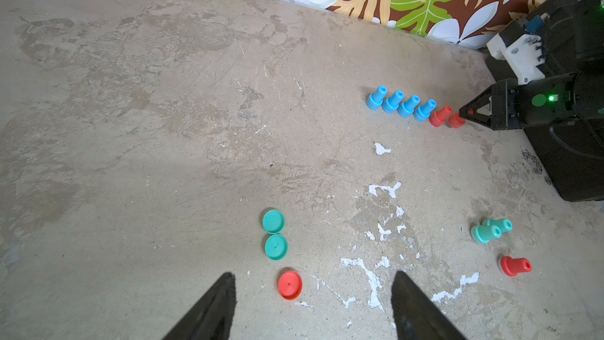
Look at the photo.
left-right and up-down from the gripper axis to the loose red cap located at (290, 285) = left 3 cm / down 14 cm
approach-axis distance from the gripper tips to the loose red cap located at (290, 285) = 10 cm
